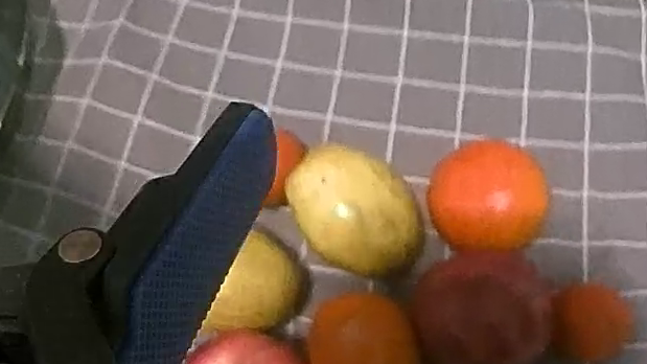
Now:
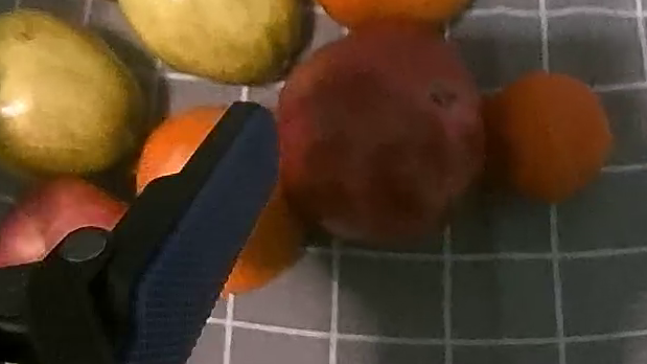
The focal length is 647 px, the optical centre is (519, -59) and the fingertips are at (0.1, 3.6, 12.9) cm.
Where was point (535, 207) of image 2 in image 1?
out of view
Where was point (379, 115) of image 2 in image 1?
[489, 301]
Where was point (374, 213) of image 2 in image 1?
[481, 360]
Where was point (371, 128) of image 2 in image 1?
[484, 308]
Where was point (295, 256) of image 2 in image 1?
out of view
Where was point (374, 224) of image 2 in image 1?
out of view
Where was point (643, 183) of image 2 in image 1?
out of view
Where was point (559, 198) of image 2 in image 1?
[594, 362]
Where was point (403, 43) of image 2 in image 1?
[500, 260]
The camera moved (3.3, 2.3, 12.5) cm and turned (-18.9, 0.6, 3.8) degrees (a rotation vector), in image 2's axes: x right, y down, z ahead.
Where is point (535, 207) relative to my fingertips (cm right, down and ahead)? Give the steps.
Match in image 1: out of view, so can't triangulate
Estimated depth ≈ 22.5 cm
Right of the camera ≈ 0.6 cm
Down from the camera ≈ 9.9 cm
Offset = (right, down, depth) - fingertips = (0.6, 9.9, 22.5) - (0.1, 3.6, 12.9) = (0.5, 6.3, 9.6) cm
Between the fingers? no
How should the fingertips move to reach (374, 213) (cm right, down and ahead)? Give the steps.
Match in image 1: (481, 360)
Lens distortion: too large to triangulate
Estimated depth ≈ 16.8 cm
Right of the camera ≈ -4.1 cm
Down from the camera ≈ 7.7 cm
Offset = (right, down, depth) - fingertips = (-4.1, 7.7, 16.8) - (0.1, 3.6, 12.9) = (-4.2, 4.1, 3.9) cm
Between the fingers? no
